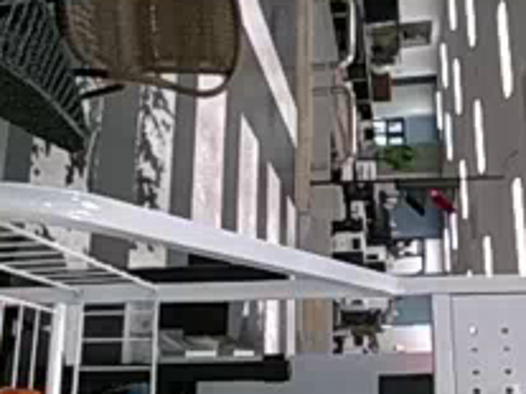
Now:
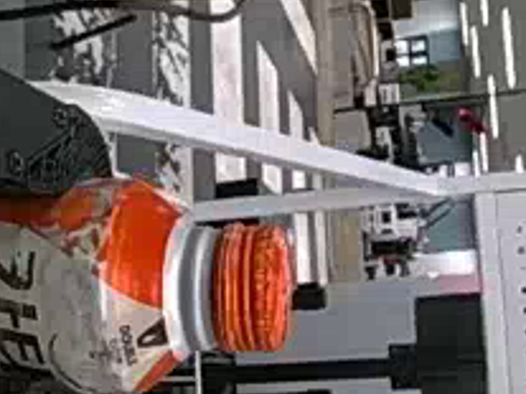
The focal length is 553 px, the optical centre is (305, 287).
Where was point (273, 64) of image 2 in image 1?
[255, 136]
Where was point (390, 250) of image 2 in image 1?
[359, 321]
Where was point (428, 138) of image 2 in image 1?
[401, 214]
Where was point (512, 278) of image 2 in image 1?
[464, 379]
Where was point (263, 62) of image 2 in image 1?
[245, 132]
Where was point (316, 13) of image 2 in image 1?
[299, 91]
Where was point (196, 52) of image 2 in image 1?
[181, 119]
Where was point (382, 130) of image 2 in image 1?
[357, 204]
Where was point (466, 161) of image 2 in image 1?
[437, 238]
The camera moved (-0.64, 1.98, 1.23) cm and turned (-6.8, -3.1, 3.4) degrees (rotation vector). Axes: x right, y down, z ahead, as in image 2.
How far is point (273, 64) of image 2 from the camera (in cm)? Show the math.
In image 1: (255, 136)
Lens distortion: small
Corrected for the turn = (255, 136) rotated by (6.8, 3.1, -3.4) degrees = (272, 66)
Shift in y = 66 - 64 = 2 px, too small to triangulate
Depth by eye: about 478.2 cm
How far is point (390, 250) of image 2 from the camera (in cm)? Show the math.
In image 1: (359, 321)
Lens distortion: small
Corrected for the turn = (359, 321) rotated by (6.8, 3.1, -3.4) degrees = (389, 251)
Shift in x = 389 - 390 = -1 px, too small to triangulate
Depth by eye: about 846.5 cm
